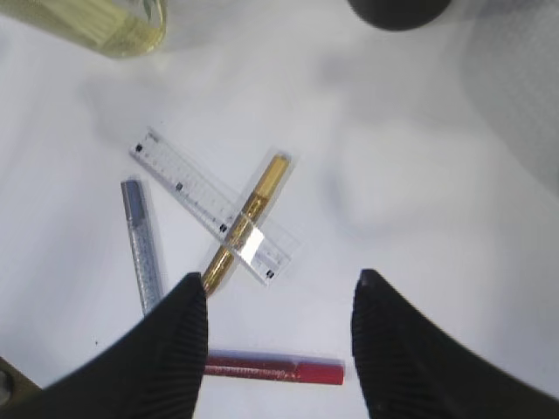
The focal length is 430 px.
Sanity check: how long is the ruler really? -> 155 mm
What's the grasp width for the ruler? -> 29 mm
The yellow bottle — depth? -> 302 mm
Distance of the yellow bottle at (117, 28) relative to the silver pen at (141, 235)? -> 154 mm
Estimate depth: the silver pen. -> 341 mm
